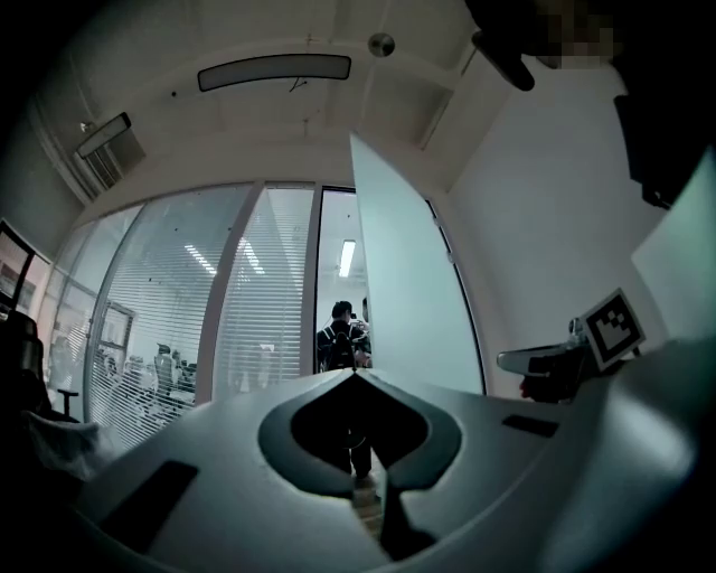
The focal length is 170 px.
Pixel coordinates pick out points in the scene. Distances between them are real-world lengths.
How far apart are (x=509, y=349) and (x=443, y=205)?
4.136ft

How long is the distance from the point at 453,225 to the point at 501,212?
44.3 cm

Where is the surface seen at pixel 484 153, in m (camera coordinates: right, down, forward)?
(0.905, -0.962, 0.853)

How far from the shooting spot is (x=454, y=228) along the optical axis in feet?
4.05

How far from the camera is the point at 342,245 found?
80.7cm

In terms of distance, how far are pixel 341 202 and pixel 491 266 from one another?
3.386ft

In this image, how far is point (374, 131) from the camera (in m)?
1.69

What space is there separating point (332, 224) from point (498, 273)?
101.6 cm

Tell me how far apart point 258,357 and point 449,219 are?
1713 millimetres

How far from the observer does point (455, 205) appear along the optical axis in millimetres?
1207

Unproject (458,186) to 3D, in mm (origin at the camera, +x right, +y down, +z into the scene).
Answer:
(819, -838, 1158)

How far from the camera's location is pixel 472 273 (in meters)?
1.06

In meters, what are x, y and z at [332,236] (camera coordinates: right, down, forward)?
(-0.124, -0.239, 0.771)

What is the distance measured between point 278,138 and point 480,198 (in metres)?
2.12

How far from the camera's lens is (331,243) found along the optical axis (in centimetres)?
74.3

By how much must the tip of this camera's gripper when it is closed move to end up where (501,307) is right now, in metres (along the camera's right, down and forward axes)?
(0.842, 0.066, 0.718)

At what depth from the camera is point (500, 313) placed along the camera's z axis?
831 mm

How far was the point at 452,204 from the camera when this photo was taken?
1243 mm

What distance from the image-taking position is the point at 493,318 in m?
0.87
